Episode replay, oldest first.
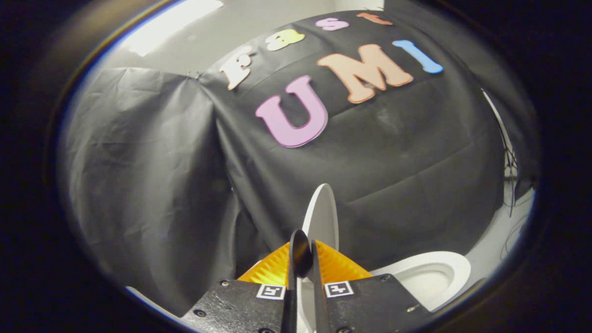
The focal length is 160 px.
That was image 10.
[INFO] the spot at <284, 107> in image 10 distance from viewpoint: 667 mm.
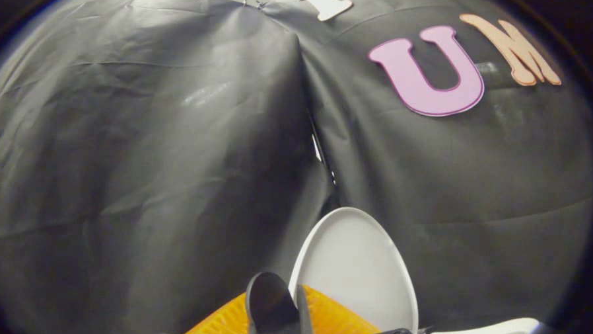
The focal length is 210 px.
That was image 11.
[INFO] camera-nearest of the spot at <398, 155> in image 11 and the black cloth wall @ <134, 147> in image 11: The black cloth wall @ <134, 147> in image 11.
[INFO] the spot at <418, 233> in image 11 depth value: 504 mm.
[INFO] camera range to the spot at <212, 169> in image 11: 397 mm.
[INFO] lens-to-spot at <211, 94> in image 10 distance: 852 mm.
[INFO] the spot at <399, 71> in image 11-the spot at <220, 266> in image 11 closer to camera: The spot at <220, 266> in image 11.
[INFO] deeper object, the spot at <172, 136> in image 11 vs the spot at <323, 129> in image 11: The spot at <323, 129> in image 11.
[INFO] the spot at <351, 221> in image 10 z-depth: 585 mm.
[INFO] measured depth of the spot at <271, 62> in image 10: 679 mm.
